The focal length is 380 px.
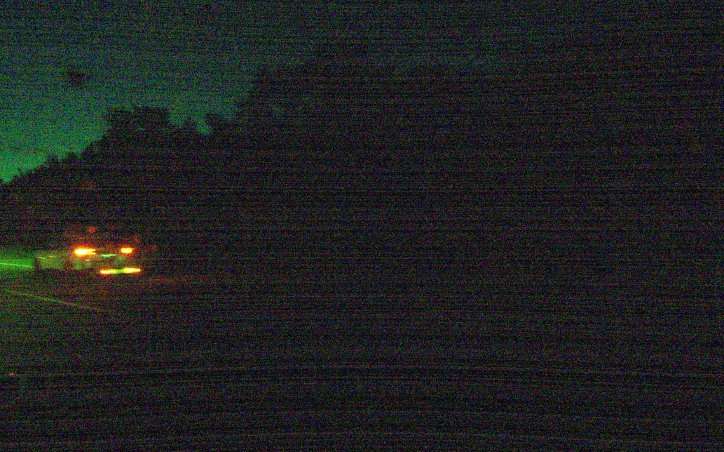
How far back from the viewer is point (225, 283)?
12.3 metres

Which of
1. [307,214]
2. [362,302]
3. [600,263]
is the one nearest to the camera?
[362,302]

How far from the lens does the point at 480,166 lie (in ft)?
71.9

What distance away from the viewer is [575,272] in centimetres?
1163

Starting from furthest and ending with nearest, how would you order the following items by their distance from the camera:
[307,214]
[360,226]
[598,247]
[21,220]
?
[21,220] → [307,214] → [360,226] → [598,247]

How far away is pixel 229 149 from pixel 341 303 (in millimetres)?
54822

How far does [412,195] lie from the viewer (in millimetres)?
19583

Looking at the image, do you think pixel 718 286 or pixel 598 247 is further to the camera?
pixel 598 247

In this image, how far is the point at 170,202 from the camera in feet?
110

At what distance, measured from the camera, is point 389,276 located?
13325 mm

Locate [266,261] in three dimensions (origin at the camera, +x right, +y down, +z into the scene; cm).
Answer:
(-443, 159, 1763)

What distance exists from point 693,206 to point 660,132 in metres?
14.2

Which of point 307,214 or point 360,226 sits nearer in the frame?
point 360,226

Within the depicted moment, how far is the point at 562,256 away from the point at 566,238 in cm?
110

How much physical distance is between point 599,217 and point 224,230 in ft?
66.6

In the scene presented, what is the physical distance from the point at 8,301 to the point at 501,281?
1239 cm

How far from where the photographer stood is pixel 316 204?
2370 centimetres

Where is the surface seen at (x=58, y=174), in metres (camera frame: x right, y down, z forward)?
(-59.42, -9.73, 75.09)

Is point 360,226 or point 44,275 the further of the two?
point 360,226

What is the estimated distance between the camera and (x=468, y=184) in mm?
18959

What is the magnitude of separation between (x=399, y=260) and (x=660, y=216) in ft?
29.2

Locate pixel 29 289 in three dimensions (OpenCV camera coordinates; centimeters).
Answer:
(-936, 173, 1079)

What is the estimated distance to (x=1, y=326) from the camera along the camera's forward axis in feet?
21.0
